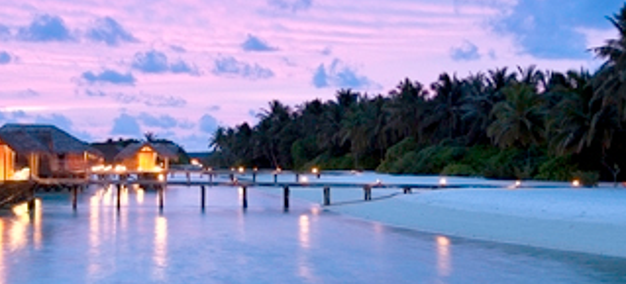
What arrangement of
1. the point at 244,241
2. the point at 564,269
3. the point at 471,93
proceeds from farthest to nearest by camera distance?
1. the point at 471,93
2. the point at 244,241
3. the point at 564,269

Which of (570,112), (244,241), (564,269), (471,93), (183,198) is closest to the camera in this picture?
(564,269)

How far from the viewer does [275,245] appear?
77.9 ft

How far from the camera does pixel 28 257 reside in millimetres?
20984

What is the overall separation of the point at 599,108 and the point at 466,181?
902cm

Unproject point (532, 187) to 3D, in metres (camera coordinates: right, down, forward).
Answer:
(9.86, 2.03, 41.09)

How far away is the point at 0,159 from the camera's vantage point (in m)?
43.1

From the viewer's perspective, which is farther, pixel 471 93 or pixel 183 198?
pixel 471 93

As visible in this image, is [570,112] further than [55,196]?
No

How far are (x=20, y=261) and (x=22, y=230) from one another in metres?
9.33

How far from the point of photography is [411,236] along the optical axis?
26.7 metres

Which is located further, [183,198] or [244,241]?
[183,198]

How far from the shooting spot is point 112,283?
657 inches

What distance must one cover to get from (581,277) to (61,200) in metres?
38.9

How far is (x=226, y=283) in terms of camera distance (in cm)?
1663

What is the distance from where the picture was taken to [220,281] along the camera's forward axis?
16896 mm

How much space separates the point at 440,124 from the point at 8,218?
1601 inches

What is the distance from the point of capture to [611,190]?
35776 mm

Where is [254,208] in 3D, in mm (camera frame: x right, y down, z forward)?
(-2680, 3041, 41720)

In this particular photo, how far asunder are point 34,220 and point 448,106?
40.6 metres

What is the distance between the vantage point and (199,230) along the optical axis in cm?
2917

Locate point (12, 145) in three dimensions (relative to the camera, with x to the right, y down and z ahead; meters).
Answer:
(-14.99, 0.20, 45.73)

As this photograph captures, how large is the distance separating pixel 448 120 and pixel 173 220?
37984mm
